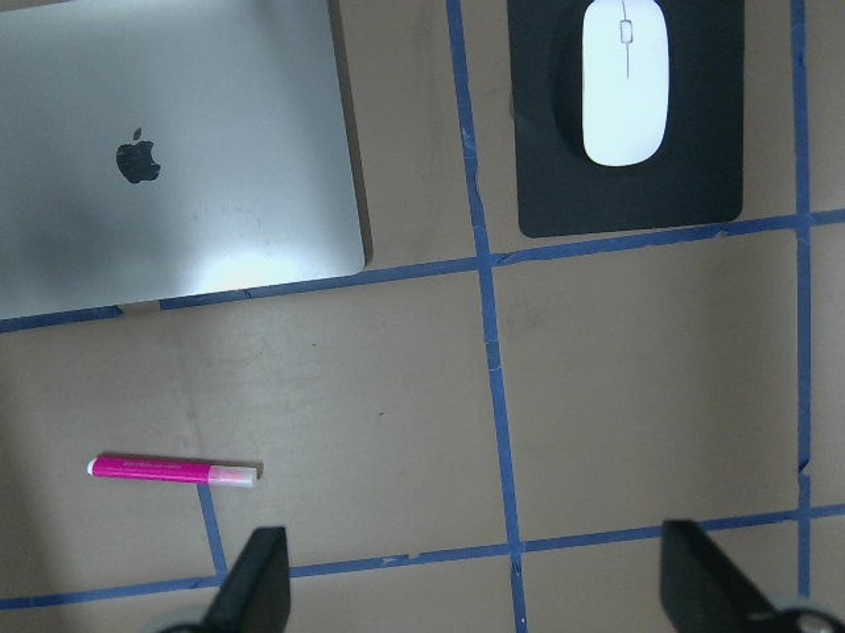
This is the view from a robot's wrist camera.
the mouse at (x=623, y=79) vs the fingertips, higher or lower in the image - higher
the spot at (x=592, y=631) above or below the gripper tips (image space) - below
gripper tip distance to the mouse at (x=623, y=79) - 35.9 cm
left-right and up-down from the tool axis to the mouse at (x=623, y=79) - right by 12.3 cm, then up by 19.6 cm
